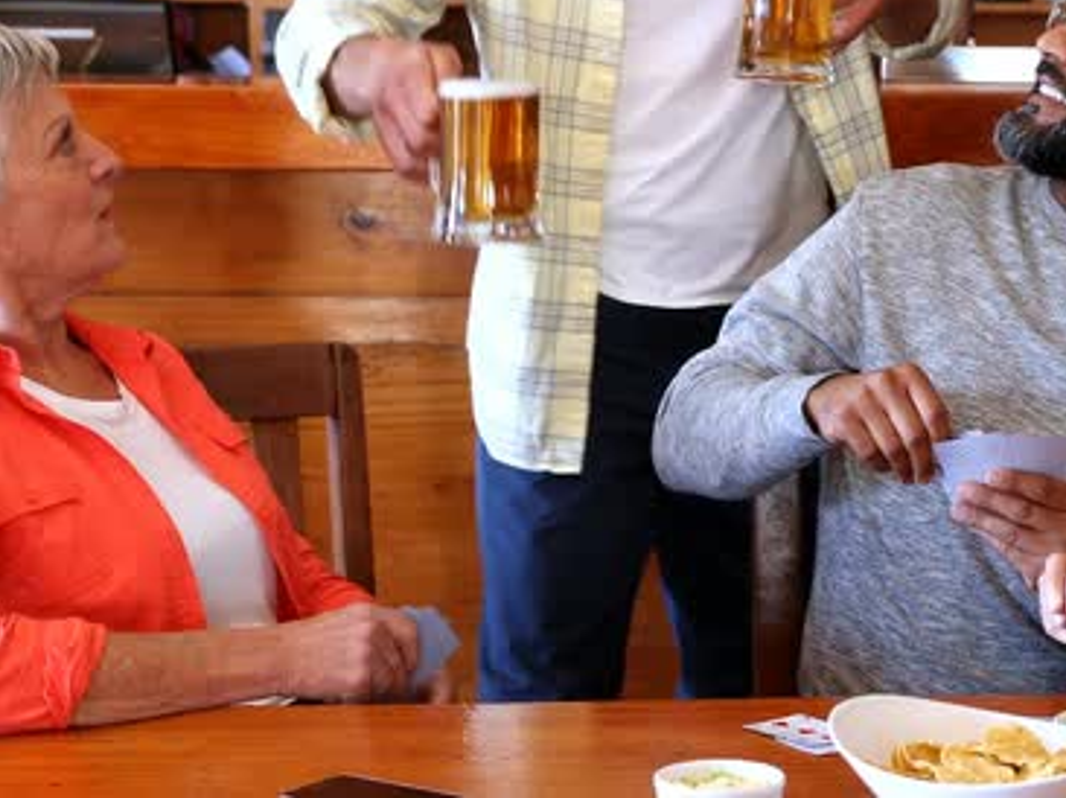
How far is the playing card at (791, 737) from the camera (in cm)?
165.0
